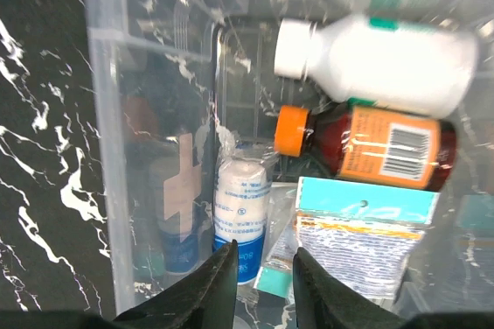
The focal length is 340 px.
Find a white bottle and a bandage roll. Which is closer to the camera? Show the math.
White bottle: at (389, 53), depth ≈ 16.9 cm
Bandage roll: at (239, 216), depth ≈ 21.1 cm
Compare the depths: 16.9 < 21.1
Answer: white bottle
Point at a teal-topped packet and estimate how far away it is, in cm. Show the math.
Position in the image: (360, 237)
Edges: (296, 233), (411, 250)
Apparent size = sqrt((411 - 296)^2 + (250 - 233)^2) = 116 px
Physical size ≈ 7.0 cm
Depth = focal length * physical size / apparent size = 340 * 7.0 / 116 = 20.5 cm
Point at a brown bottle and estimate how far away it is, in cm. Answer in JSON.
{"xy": [380, 154], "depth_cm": 18.4}
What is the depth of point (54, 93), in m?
0.237
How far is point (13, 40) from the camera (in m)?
0.229
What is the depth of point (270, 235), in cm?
23.0
